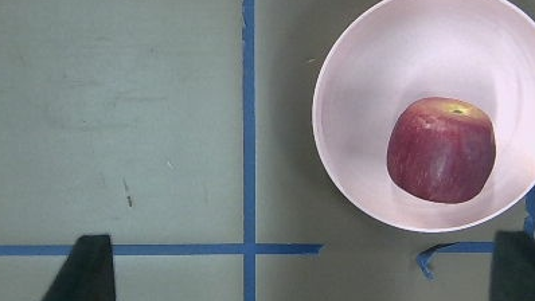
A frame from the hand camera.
[request] How big is the sideways gap from the hand to the bowl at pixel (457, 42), and which way?
A. 14.1 cm to the right
B. 14.1 cm to the left
[reply] A.
[request] How big is the sideways gap from the hand to the apple, and which way?
A. 11.4 cm to the right
B. 11.4 cm to the left
[reply] A.
[request] Estimate how far from the lens the apple is.
A. 15.9 cm
B. 26.5 cm
C. 44.1 cm
D. 9.6 cm
[reply] C.
